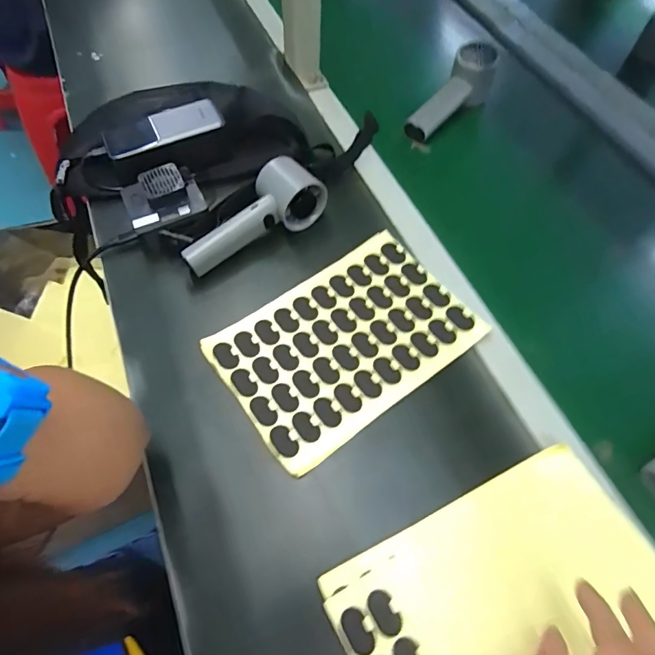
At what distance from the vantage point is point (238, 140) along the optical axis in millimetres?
512

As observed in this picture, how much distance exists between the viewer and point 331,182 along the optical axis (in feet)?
1.654

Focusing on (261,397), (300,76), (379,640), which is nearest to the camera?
(379,640)

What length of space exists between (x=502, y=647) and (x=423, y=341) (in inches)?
9.21

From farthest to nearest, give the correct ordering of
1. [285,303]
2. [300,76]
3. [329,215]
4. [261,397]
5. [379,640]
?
[300,76], [329,215], [285,303], [261,397], [379,640]

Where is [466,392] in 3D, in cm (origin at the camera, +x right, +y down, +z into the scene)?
(12.2, 5.7, 38.8)

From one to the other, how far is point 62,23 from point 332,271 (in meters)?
0.993

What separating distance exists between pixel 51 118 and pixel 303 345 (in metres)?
1.186

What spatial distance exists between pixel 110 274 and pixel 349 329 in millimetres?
262

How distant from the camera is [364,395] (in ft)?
1.269

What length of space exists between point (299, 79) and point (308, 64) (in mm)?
24

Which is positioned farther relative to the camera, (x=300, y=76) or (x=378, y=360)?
(x=300, y=76)

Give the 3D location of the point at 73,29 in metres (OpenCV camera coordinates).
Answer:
(-0.566, -0.665, 0.983)

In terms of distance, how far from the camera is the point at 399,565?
0.323 metres

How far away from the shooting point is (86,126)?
53.2 cm

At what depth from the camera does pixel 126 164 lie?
1.583 feet

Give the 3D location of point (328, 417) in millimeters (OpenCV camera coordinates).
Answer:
(1, 77, 378)

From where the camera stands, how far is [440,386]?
1.280 feet

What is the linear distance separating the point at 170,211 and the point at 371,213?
21.2cm

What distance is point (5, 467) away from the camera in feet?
0.477

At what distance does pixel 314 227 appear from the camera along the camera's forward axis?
48.8cm

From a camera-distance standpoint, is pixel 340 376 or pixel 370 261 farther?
pixel 370 261
